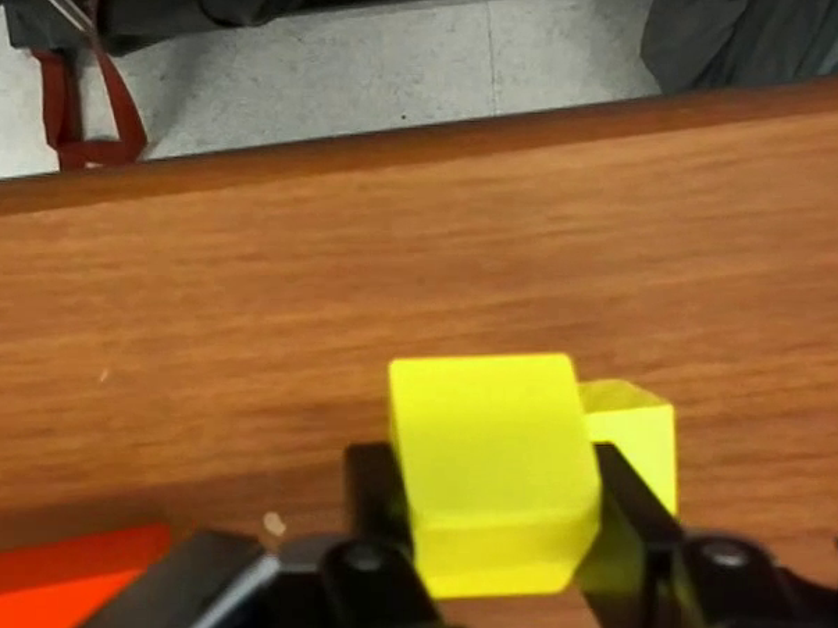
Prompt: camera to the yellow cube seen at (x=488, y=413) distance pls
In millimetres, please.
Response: 161 millimetres

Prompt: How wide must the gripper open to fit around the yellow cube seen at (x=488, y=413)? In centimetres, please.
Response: 2.9 centimetres

